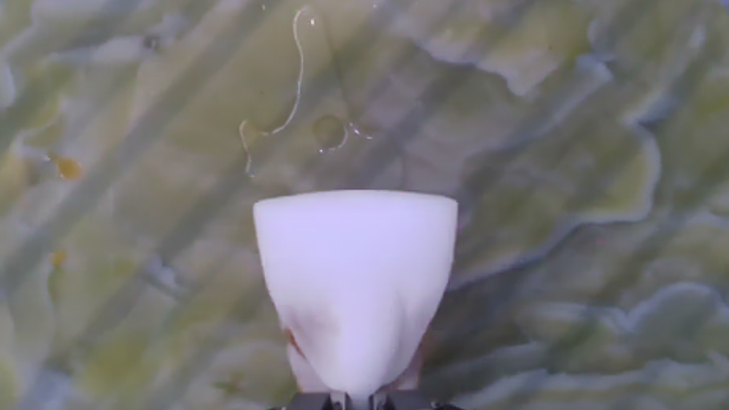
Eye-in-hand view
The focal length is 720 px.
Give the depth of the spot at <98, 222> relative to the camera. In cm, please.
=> 29.8 cm
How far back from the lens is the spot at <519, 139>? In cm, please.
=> 31.7 cm
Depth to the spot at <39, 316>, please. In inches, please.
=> 11.7 in
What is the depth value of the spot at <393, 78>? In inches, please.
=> 12.1 in
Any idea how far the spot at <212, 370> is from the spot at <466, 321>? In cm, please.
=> 11.2 cm
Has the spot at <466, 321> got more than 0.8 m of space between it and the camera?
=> No
